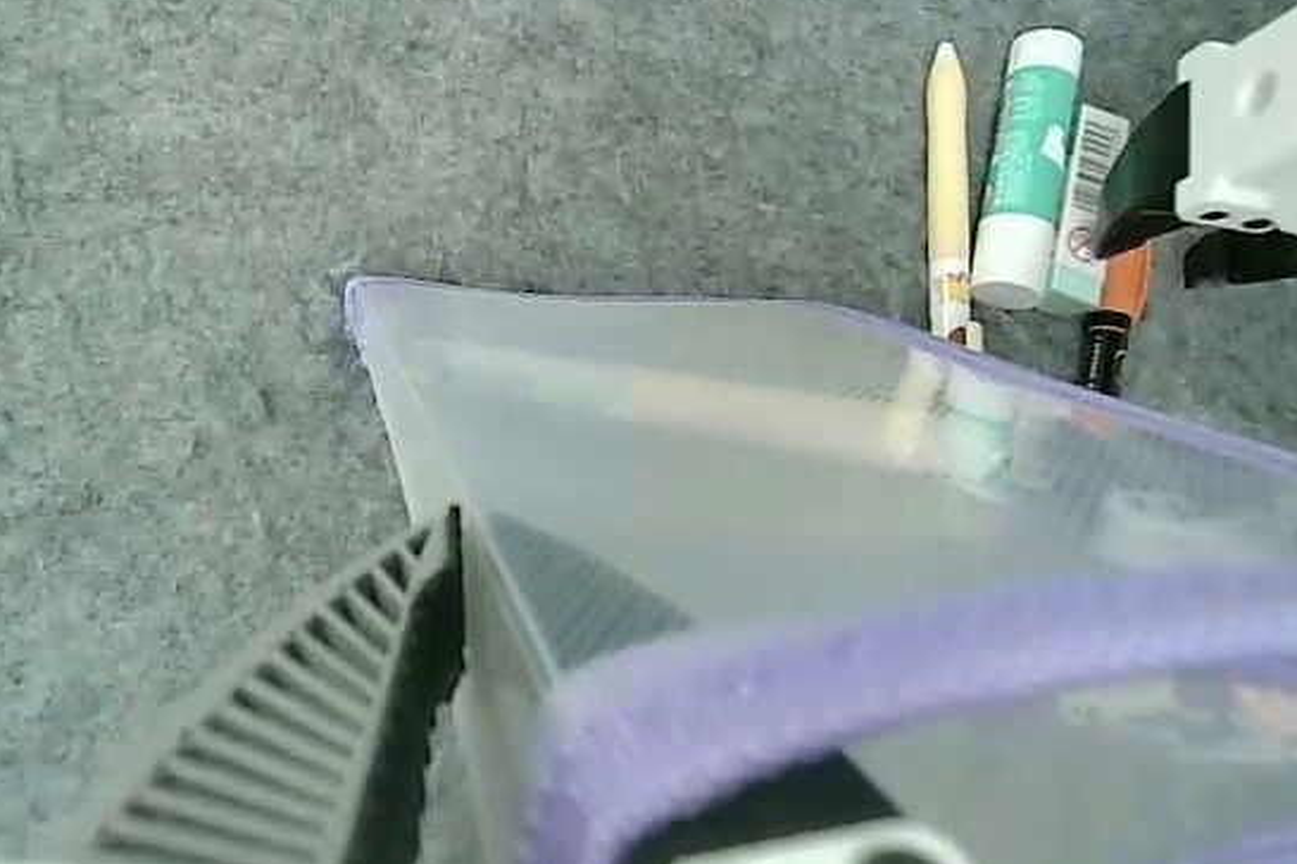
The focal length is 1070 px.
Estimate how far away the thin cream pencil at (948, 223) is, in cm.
32.7
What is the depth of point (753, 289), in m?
0.30
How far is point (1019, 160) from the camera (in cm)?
30.3
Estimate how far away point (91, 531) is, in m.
0.25
